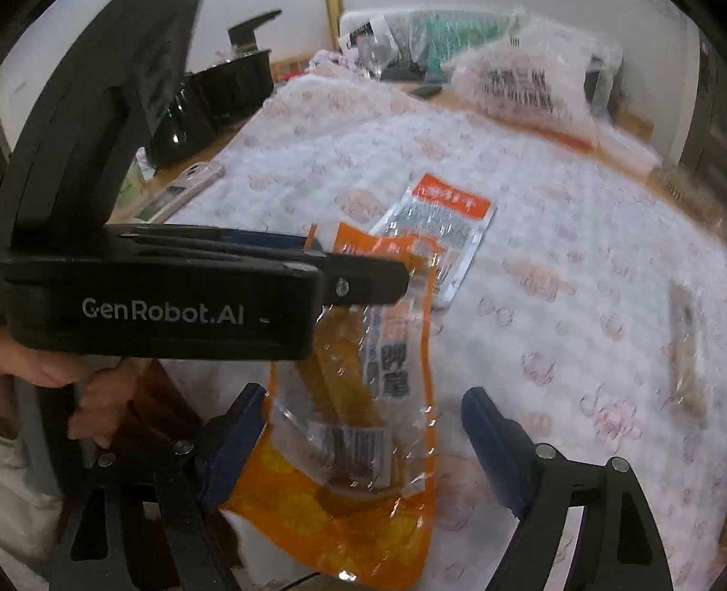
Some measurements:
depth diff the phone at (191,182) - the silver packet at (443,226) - 9.2 centimetres
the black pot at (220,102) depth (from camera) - 38.1 centimetres
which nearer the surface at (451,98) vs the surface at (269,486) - the surface at (269,486)
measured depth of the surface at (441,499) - 9.2 centimetres
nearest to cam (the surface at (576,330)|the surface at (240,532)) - the surface at (240,532)
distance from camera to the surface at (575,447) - 9.5 centimetres
